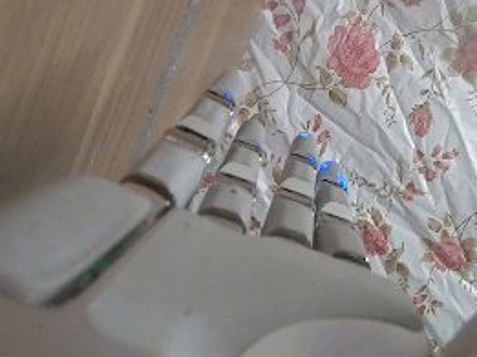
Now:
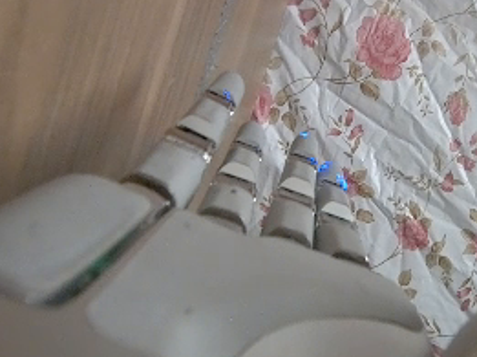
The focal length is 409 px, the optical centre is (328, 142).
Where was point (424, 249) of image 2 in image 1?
[384, 255]
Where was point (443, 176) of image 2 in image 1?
[404, 185]
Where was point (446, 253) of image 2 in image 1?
[405, 260]
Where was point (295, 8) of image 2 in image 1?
[269, 12]
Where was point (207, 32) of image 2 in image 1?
[168, 33]
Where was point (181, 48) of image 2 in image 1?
[138, 48]
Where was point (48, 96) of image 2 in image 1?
out of view
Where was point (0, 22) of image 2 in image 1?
out of view
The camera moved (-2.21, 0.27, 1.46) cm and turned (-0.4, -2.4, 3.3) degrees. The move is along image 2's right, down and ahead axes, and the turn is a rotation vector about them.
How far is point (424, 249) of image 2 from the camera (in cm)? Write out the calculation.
In image 1: (384, 255)
Lens distortion: small, but non-square pixels can throw off triangulation
Depth by eye ≈ 59.0 cm
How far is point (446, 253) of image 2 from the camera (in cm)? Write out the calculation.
In image 1: (405, 260)
Lens distortion: small, but non-square pixels can throw off triangulation
Depth by eye ≈ 59.0 cm
